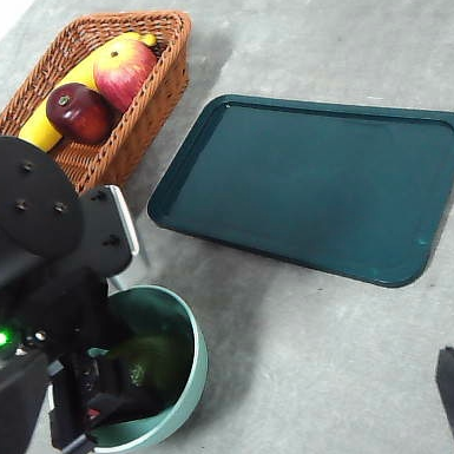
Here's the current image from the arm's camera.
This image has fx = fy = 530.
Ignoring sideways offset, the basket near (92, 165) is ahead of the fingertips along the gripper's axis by 14.8 inches.
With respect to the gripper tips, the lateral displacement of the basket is 5.4 inches left.
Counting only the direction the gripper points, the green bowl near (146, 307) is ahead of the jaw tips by 9.7 inches.
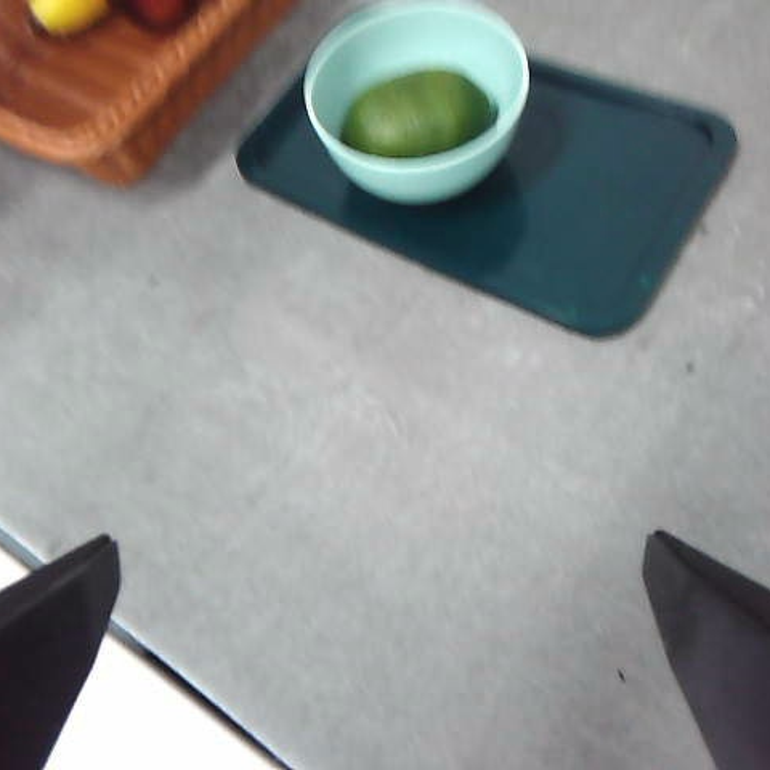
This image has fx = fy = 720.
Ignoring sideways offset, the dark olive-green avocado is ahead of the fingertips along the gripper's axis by 12.1 inches.
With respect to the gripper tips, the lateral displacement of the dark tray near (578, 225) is 4.3 inches right.
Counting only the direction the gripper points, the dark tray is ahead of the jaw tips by 12.0 inches.
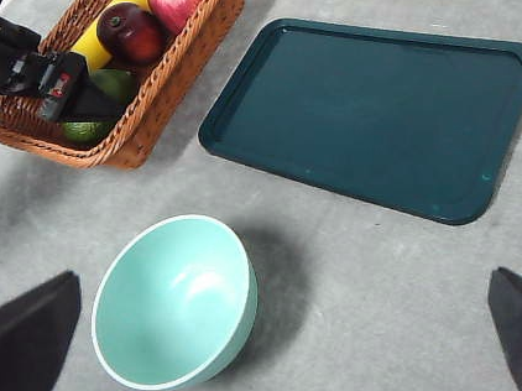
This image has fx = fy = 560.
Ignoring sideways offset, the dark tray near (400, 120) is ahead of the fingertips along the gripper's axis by 12.7 inches.
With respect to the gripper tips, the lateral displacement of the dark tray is 3.7 inches right.
